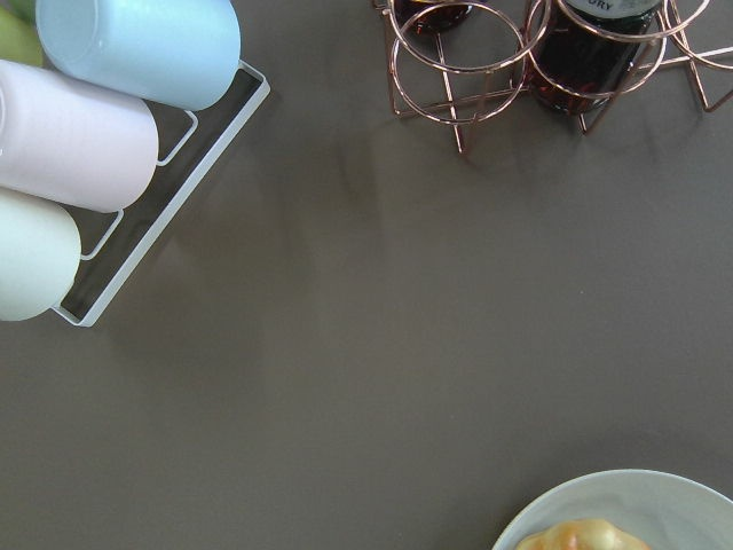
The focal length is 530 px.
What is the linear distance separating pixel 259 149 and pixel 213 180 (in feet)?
0.136

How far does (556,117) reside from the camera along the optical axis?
38.6 cm

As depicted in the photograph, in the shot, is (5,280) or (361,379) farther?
(361,379)

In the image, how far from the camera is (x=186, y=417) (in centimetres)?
37.1

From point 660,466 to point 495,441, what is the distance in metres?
0.106

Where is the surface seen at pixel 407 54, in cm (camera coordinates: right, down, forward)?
(3.0, -16.9, 40.3)

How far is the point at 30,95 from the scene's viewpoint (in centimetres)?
25.0

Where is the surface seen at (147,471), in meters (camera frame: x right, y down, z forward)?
(-0.152, 0.133, 0.367)

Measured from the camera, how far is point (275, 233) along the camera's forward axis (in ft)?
1.275

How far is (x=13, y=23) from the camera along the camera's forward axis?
0.295 m

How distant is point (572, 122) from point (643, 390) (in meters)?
0.193

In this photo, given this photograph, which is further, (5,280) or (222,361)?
(222,361)

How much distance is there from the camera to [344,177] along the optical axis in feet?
1.285

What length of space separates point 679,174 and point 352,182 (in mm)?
231

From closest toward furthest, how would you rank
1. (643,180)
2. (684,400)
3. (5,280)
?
(5,280)
(684,400)
(643,180)

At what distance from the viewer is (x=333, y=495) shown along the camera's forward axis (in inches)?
14.00

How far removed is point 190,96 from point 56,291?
135 millimetres

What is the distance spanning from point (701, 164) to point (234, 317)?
1.138 feet

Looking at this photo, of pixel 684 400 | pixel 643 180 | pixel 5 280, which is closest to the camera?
pixel 5 280

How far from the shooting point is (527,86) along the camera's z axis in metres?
0.385

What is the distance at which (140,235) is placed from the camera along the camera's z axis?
0.395 meters

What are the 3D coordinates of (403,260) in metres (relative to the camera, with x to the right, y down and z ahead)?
(0.026, -0.012, 0.378)

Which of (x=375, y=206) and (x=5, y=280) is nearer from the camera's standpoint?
(x=5, y=280)
